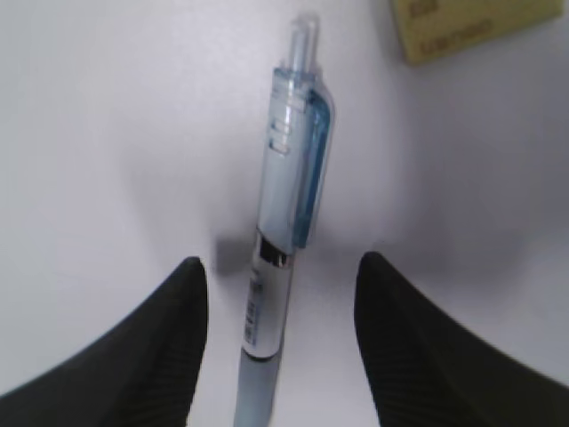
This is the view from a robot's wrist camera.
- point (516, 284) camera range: 12.3 cm
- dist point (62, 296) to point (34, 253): 1.6 cm
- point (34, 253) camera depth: 13.1 cm
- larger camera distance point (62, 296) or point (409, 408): point (62, 296)
